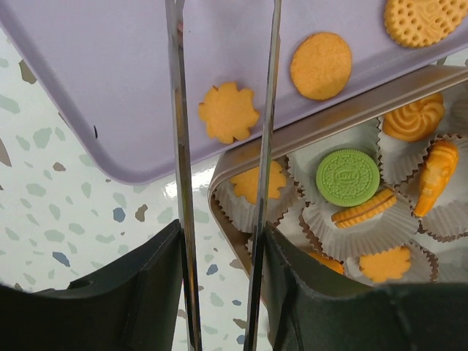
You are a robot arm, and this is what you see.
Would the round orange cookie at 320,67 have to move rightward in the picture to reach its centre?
no
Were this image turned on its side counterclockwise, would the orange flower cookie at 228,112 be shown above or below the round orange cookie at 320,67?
below
